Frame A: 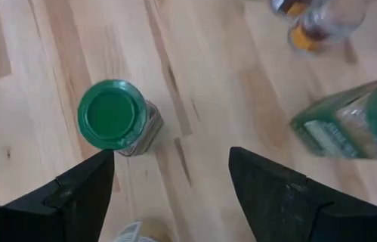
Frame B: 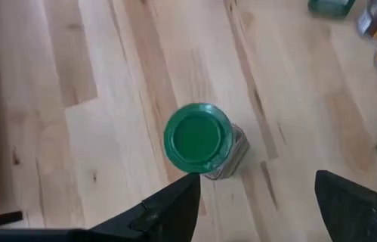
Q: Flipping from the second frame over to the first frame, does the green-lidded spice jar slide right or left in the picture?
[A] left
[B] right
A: [A] left
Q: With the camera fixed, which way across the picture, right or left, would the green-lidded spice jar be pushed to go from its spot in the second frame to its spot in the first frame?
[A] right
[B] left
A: [B] left
